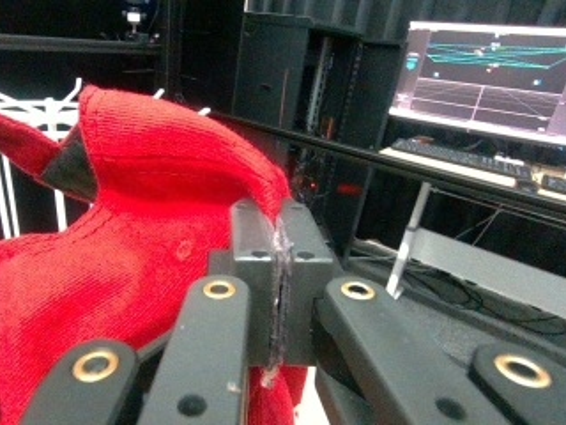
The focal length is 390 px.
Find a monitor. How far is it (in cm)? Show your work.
Pixel: (497, 80)
Opposite edges: (494, 134), (499, 24)
Span in the image = √((499 − 494)² + (134 − 24)²) = 110 px
Physical span ≈ 36.7 cm
Depth = focal length × physical span ÷ span in the image = 390 × 36.7 ÷ 110 = 130.1 cm
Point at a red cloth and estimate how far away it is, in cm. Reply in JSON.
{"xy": [114, 300], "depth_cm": 13.6}
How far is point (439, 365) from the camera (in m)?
0.054
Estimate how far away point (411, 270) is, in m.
2.095
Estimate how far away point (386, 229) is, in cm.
221.6
